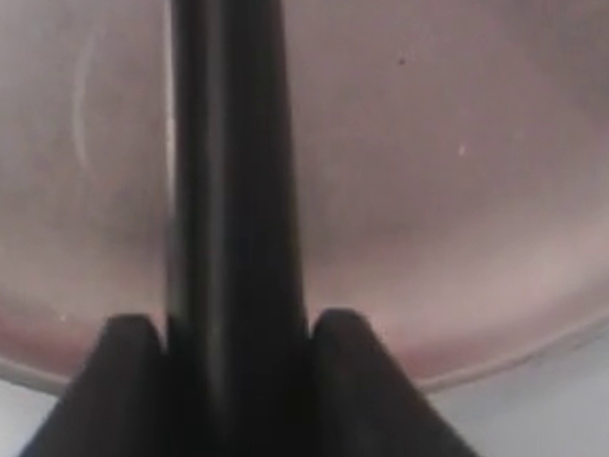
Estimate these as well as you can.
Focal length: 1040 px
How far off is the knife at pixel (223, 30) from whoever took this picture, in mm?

122

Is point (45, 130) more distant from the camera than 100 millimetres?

Yes.

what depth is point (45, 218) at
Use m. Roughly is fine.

0.20

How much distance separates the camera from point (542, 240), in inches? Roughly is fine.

8

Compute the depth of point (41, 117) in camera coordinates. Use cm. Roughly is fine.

20

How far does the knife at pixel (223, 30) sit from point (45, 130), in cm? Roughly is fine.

9

